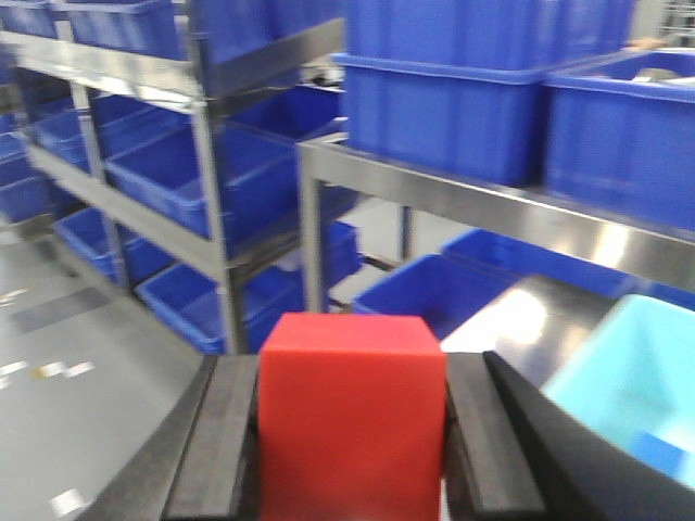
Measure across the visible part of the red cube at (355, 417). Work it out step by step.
Physical size ≈ 3.2 cm
Edge pixels: (258, 417), (443, 417)
Apparent size = 443 − 258 = 185 px
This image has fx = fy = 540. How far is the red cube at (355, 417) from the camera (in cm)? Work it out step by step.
Depth = focal length × physical size ÷ apparent size = 540 × 3.2 ÷ 185 = 9.3 cm
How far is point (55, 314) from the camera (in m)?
2.23
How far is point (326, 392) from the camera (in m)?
0.09
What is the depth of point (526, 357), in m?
0.58
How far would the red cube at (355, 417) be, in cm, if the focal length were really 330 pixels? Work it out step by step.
Depth = focal length × physical size ÷ apparent size = 330 × 3.2 ÷ 185 = 5.7 cm
